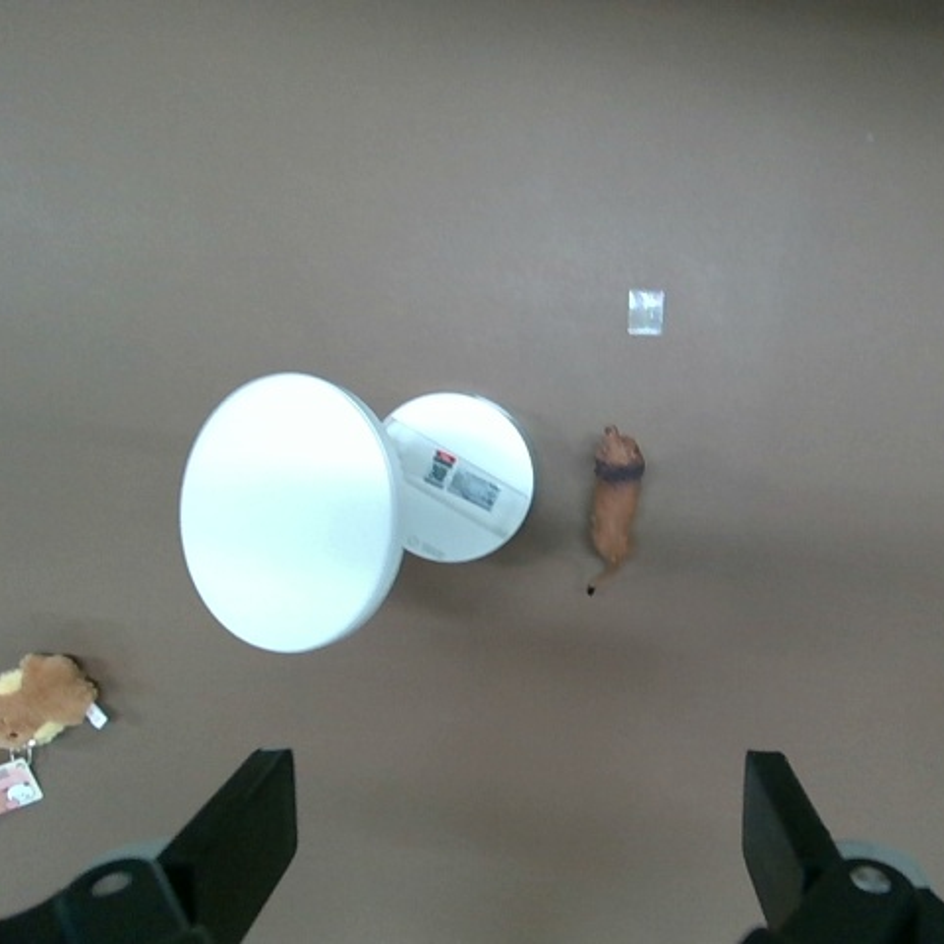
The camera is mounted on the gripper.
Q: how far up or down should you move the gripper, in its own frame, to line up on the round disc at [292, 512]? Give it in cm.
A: Up: 3.6cm
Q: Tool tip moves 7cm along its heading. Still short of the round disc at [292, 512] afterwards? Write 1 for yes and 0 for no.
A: 1
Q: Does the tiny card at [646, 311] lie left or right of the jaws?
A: Right
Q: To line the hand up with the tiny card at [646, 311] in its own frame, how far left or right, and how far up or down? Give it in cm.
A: Right: 6.3cm, up: 14.8cm
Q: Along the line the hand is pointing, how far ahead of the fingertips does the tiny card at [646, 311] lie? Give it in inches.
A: About 15.4in
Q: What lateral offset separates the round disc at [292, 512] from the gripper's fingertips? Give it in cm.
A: Left: 10.5cm
